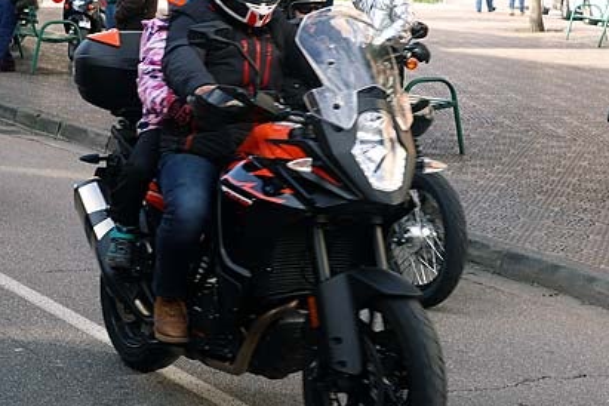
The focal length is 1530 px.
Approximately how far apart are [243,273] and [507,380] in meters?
1.70

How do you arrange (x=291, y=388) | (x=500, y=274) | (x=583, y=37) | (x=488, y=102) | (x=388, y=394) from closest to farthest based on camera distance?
(x=388, y=394), (x=291, y=388), (x=500, y=274), (x=488, y=102), (x=583, y=37)

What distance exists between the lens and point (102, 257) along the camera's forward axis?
596 cm

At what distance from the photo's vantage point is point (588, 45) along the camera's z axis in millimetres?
27794

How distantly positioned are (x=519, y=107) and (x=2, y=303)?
9.90m

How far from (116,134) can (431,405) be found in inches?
85.7

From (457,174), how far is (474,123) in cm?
327

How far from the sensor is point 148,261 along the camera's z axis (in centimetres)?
584

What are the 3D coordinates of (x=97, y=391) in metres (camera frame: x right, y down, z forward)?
(-0.80, 0.73, 5.89)

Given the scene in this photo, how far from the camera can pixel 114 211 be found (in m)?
5.97

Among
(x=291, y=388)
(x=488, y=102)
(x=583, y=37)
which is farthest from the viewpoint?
(x=583, y=37)

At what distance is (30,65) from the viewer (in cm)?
1923

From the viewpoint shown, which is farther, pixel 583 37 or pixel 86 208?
pixel 583 37

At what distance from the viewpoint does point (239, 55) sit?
5.61 m

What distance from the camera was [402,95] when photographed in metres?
5.35

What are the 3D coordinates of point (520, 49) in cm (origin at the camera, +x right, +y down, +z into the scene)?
(359, -256, 2566)

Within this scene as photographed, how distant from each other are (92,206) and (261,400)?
3.37 feet

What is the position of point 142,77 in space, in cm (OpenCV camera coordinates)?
(-61, -47, 569)

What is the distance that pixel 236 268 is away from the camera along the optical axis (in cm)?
519

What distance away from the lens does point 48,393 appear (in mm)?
5839

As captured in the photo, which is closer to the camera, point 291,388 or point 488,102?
point 291,388

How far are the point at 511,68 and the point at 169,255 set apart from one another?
1664 centimetres
